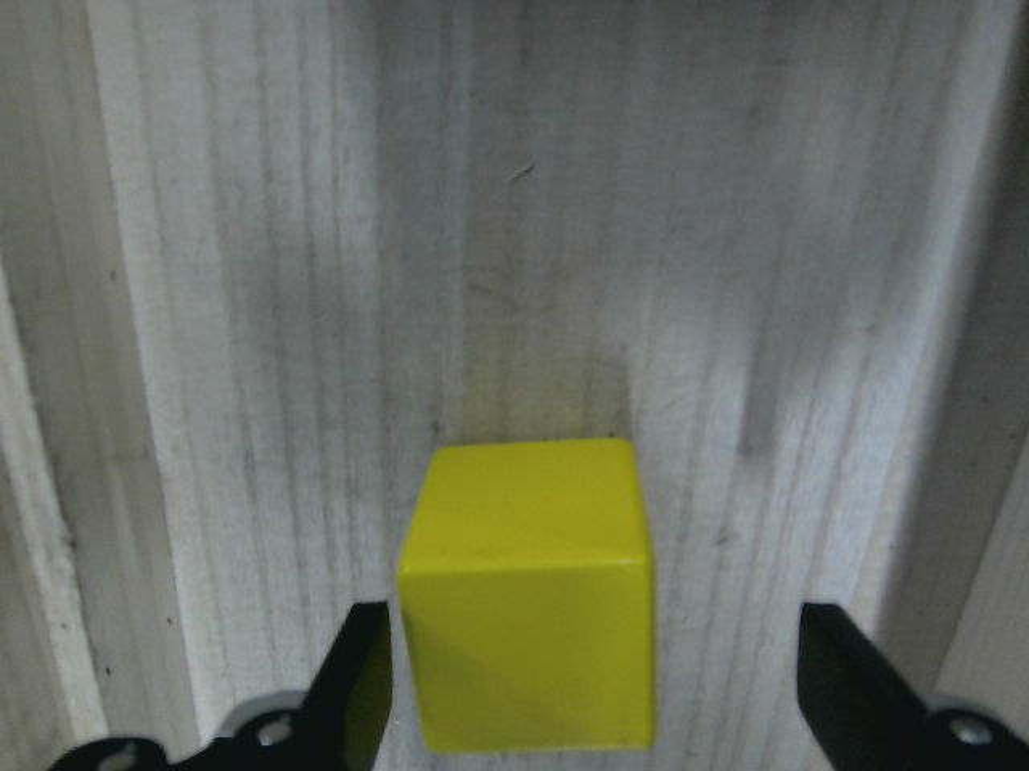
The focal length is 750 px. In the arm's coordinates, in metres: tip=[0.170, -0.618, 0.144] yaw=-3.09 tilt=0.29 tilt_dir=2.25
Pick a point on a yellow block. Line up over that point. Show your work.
Yellow block: at (526, 577)
Going straight down, the gripper lands at: (581, 566)
Gap right in the picture ≈ -0.014 m
Gap up in the picture ≈ 0.016 m
Picture right, in the arm's axes = (cos(yaw), sin(yaw)) = (cos(-3.09), sin(-3.09)) = (-0.999, -0.052)
Picture up, in the arm's axes = (-sin(yaw), cos(yaw)) = (0.052, -0.999)
Move = gap right × picture right + gap up × picture up = -0.014 × (-0.999, -0.052) + 0.016 × (0.052, -0.999) = (0.015, -0.015) m
New position = tip + move = (0.170, -0.618) + (0.015, -0.015) = (0.185, -0.633) m
Length of the move = √(0.015² + (-0.015)²) = 0.021 m
Lined up to begin with (within 0.02 m)? 0.021 ≥ 0.02, so no
